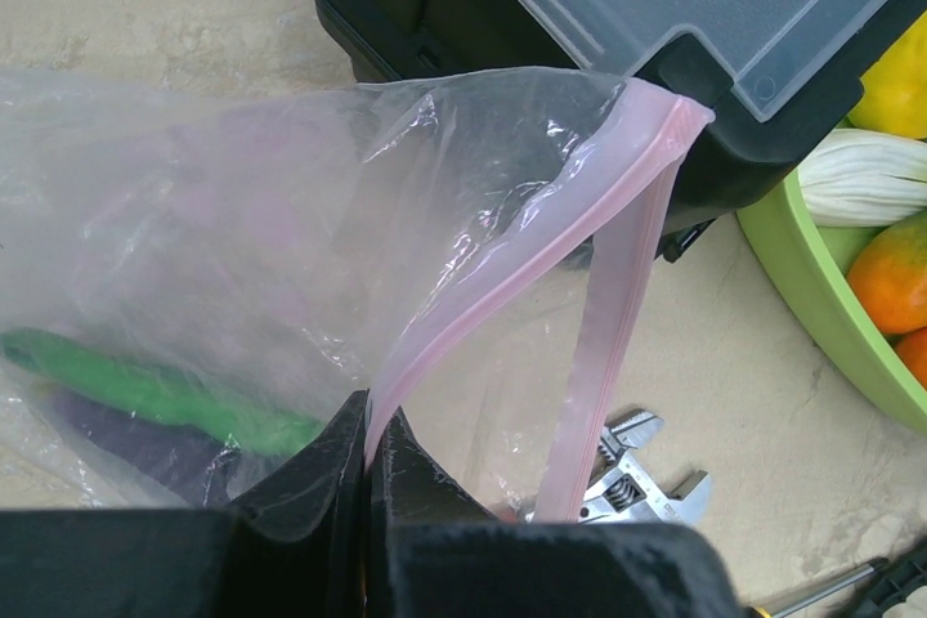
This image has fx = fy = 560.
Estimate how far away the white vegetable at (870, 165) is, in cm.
35.1
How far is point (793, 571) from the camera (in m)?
0.376
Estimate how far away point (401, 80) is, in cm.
24.0
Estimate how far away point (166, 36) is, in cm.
33.7
